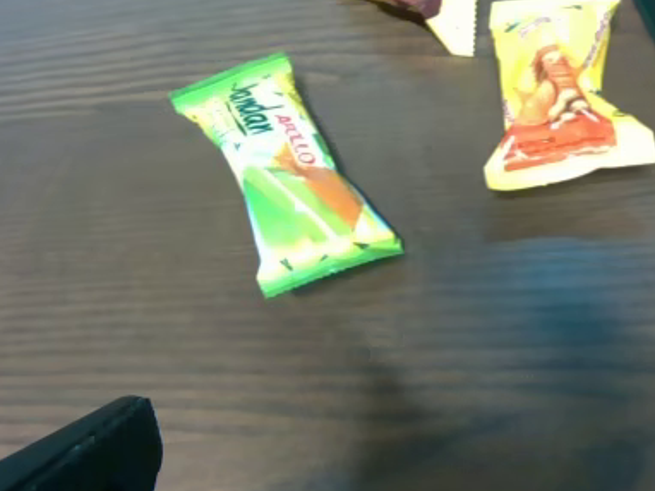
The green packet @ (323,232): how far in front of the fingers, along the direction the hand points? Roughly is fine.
0.12 metres.
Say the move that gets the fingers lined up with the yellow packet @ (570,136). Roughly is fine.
Right: 0.06 metres, up: 0.01 metres.
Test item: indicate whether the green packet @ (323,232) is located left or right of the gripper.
Left.
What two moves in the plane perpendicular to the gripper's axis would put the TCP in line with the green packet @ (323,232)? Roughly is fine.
Left: 0.03 metres, down: 0.02 metres.
